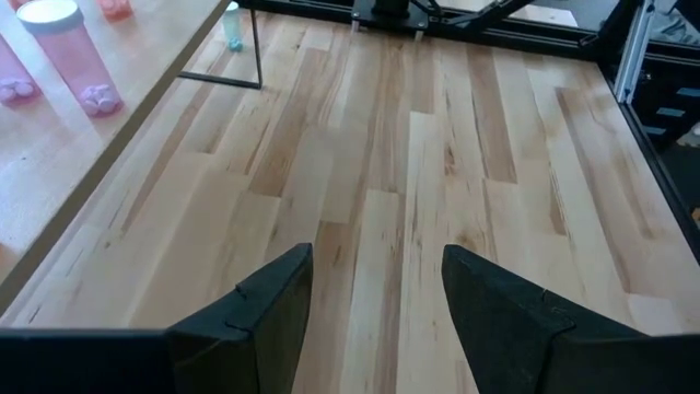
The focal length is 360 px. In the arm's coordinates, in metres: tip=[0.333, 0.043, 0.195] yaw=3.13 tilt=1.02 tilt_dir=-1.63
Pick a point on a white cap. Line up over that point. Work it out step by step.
White cap: at (51, 21)
Where the gripper would land: (345, 392)
Error right in the image ≈ -0.162 m
Error up in the image ≈ 0.127 m
Image right, in the arm's axes = (cos(yaw), sin(yaw)) = (cos(3.13), sin(3.13)) = (-1.000, 0.012)
Image up, in the arm's axes = (-sin(yaw), cos(yaw)) = (-0.012, -1.000)
Move = error right × image right + error up × image up = -0.162 × (-1.000, 0.012) + 0.127 × (-0.012, -1.000) = (0.160, -0.129) m
Goal = tip + move = (0.333, 0.043) + (0.160, -0.129) = (0.493, -0.086) m
Distance to move = √(0.160² + (-0.129)²) = 0.206 m
Already lined up (within 0.02 m)? 0.206 ≥ 0.02, so no
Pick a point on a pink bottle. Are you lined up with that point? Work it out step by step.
Pink bottle: at (73, 58)
Where the gripper would land: (345, 392)
Error right in the image ≈ -0.167 m
Error up in the image ≈ 0.131 m
Image right, in the arm's axes = (cos(yaw), sin(yaw)) = (cos(3.13), sin(3.13)) = (-1.000, 0.012)
Image up, in the arm's axes = (-sin(yaw), cos(yaw)) = (-0.012, -1.000)
Move = error right × image right + error up × image up = -0.167 × (-1.000, 0.012) + 0.131 × (-0.012, -1.000) = (0.165, -0.133) m
Goal = tip + move = (0.333, 0.043) + (0.165, -0.133) = (0.498, -0.090) m
Distance to move = √(0.165² + (-0.133)²) = 0.212 m
Lined up (within 0.02 m)? 0.212 ≥ 0.02, so no
